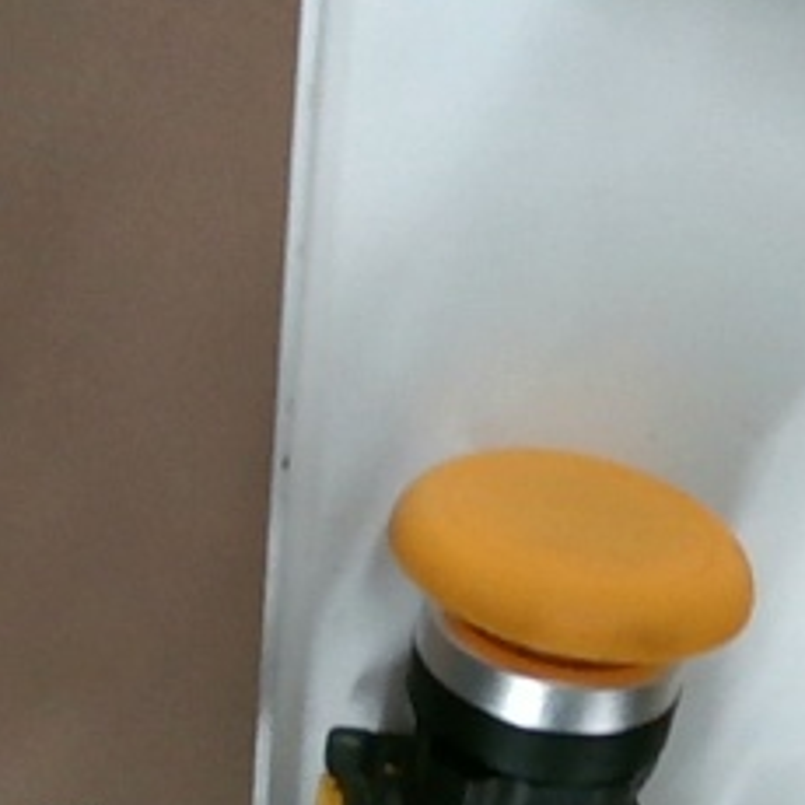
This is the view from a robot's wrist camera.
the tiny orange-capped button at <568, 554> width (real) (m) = 0.037
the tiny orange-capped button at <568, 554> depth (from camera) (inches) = 5.3
